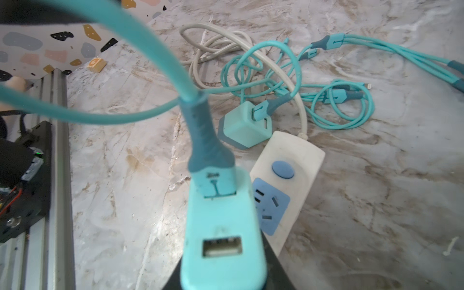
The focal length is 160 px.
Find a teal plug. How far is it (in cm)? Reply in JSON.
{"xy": [242, 132], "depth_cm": 16.1}
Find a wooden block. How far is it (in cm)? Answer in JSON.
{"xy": [97, 63], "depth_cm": 37.2}
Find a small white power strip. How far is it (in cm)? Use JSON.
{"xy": [287, 148], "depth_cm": 15.5}
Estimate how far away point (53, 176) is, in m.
0.26
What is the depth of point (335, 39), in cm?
18.9
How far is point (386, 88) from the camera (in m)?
0.19
